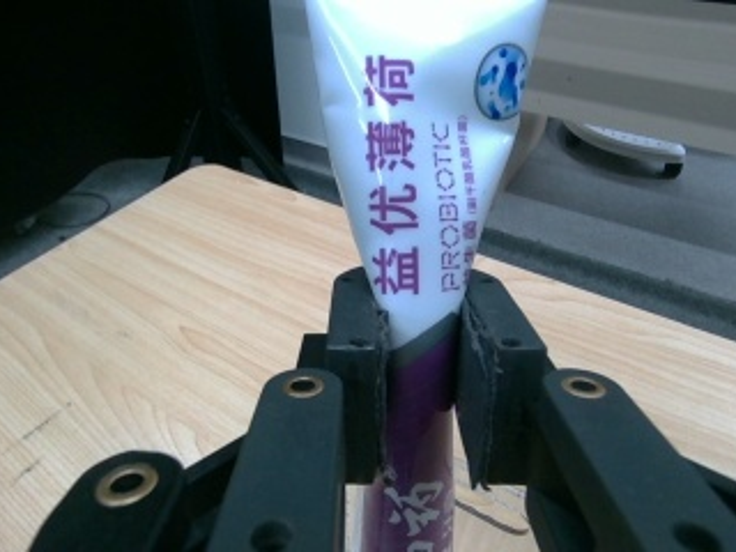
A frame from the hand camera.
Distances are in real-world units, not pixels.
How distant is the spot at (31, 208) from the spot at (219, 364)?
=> 134.5cm
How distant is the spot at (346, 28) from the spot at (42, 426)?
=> 31.1cm
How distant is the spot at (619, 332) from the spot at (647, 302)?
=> 101.0cm
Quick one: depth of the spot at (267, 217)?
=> 45.0cm
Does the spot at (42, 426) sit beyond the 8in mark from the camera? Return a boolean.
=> True
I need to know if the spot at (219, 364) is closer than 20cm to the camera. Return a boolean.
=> False
